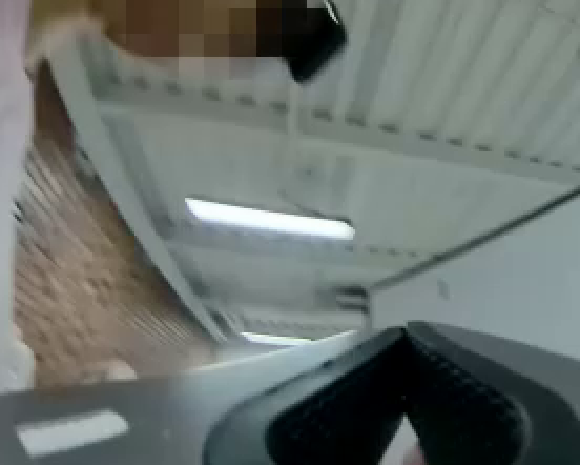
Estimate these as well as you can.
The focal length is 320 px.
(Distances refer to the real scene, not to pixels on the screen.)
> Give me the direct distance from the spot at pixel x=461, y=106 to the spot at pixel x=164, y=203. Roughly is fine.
Roughly 2.7 meters.
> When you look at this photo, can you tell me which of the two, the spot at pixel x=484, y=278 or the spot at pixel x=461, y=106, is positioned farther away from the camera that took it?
The spot at pixel x=461, y=106, I'd say.
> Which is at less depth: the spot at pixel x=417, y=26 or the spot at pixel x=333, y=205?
The spot at pixel x=417, y=26 is the nearer one.
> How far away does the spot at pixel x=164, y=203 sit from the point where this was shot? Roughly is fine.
I'd estimate 3.1 meters.
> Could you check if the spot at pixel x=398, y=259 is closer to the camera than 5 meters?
Yes.
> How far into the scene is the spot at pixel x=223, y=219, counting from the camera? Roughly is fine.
Roughly 3.2 meters from the viewpoint.
